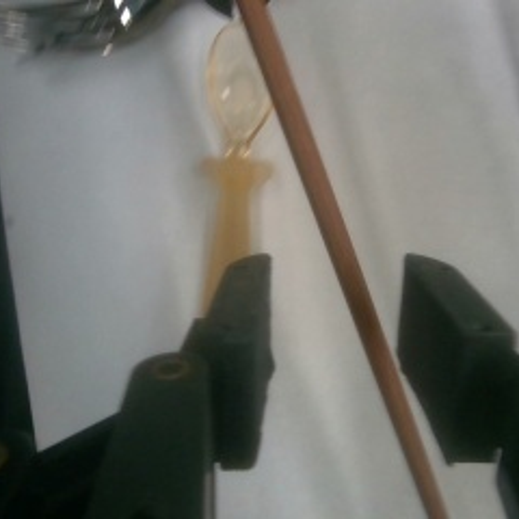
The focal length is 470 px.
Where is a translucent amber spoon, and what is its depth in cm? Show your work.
Location: (238, 94)
Endpoints: (205, 165), (268, 165)
Apparent size = 268 - 205 = 63 px
Physical size ≈ 2.5 cm
Distance = focal length * physical size / apparent size = 470 * 2.5 / 63 = 18.7 cm
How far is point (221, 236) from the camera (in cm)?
17.4
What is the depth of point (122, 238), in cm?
17.5
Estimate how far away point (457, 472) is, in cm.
18.6
